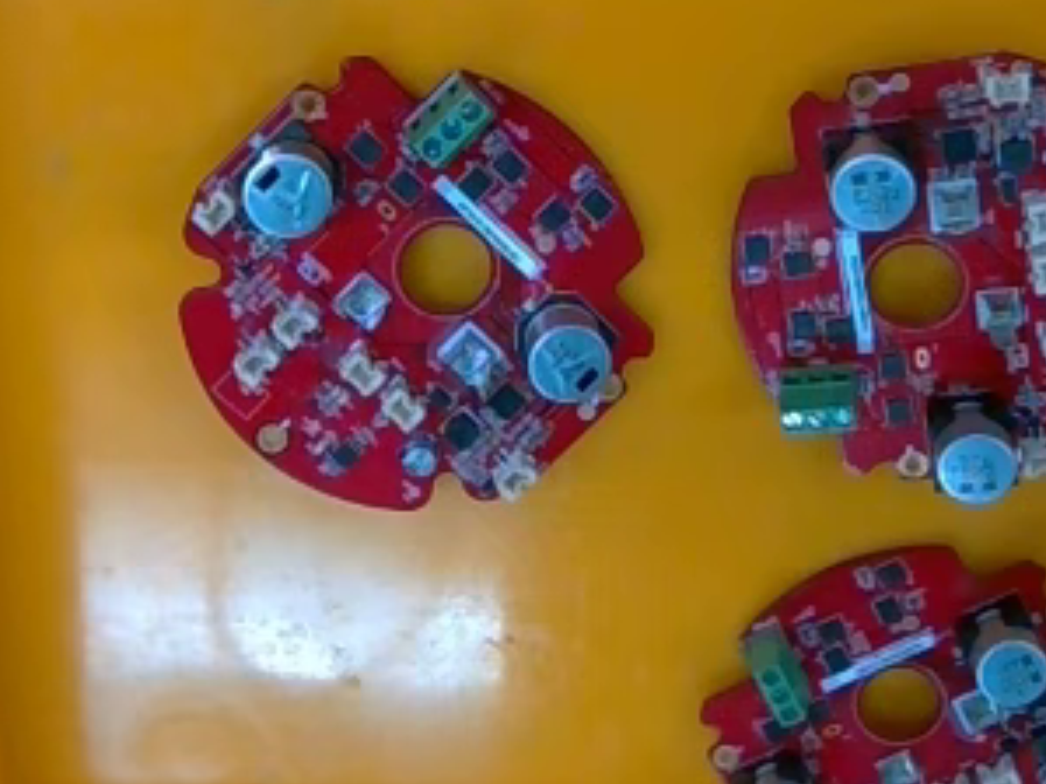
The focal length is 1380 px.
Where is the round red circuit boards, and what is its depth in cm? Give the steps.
Location: (414, 285)
Endpoints: (252, 132), (569, 448)
Size in pixels = √((569 - 252)² + (448 - 132)²) = 448 px
Real size ≈ 9.2 cm
Depth = focal length × real size / size in pixels = 1380 × 9.2 / 448 = 28.3 cm
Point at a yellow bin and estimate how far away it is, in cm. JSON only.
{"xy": [222, 687], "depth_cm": 32.0}
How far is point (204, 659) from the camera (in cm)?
31.7
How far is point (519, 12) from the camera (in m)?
0.267
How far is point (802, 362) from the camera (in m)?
0.289
